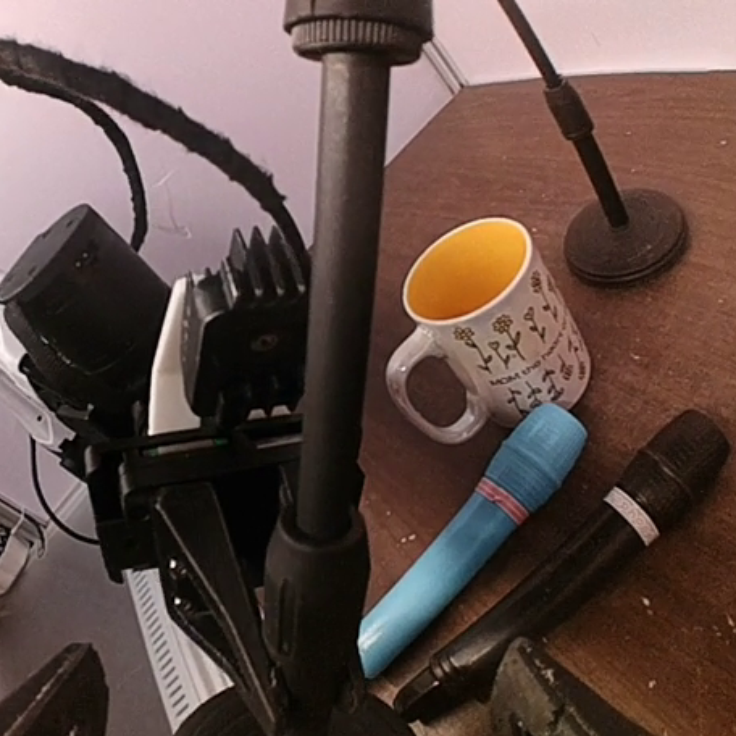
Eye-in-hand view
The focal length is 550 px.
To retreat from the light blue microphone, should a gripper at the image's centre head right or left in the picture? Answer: Left
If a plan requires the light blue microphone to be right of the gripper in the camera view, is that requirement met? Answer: Yes
